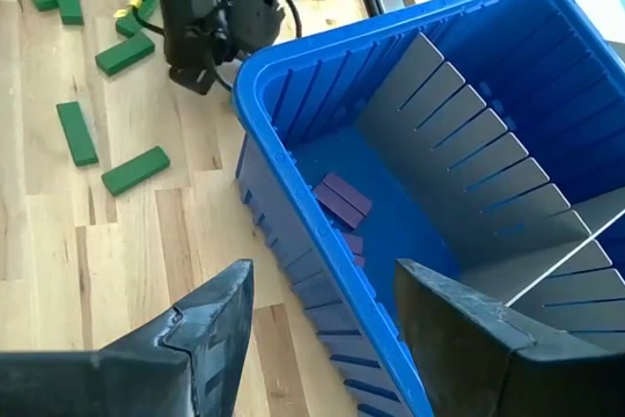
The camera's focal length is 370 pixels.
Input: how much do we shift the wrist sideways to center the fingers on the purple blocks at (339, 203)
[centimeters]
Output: 5.5 cm right
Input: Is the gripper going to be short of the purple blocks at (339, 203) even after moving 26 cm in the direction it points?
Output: yes
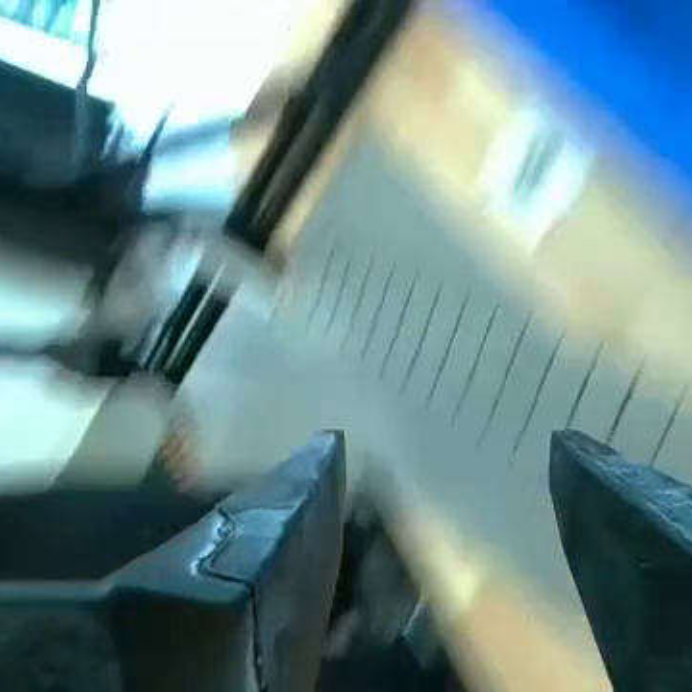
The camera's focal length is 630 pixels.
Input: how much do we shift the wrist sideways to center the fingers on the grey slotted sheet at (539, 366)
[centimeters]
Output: 9.8 cm right
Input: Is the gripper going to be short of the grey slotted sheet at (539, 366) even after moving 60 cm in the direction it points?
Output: no
